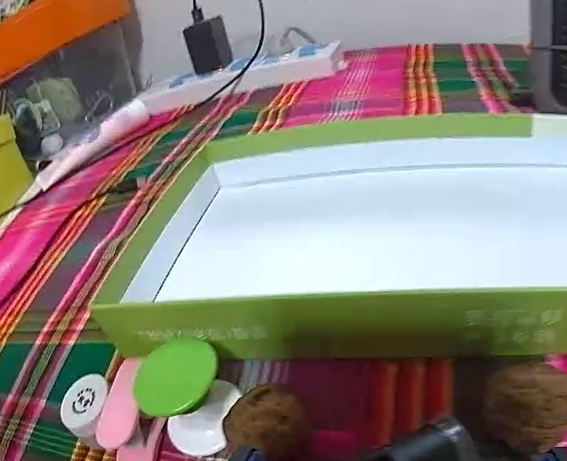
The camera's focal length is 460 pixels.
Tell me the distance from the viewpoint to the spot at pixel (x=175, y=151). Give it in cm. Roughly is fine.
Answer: 40 centimetres
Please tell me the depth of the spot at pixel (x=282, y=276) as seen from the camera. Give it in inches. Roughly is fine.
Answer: 9 inches
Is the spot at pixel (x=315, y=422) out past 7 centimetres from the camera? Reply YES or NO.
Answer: YES
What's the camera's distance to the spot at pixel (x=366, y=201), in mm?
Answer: 248 millimetres
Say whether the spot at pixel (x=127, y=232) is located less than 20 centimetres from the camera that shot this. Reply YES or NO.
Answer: NO
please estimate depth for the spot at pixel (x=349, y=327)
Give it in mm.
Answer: 155 millimetres
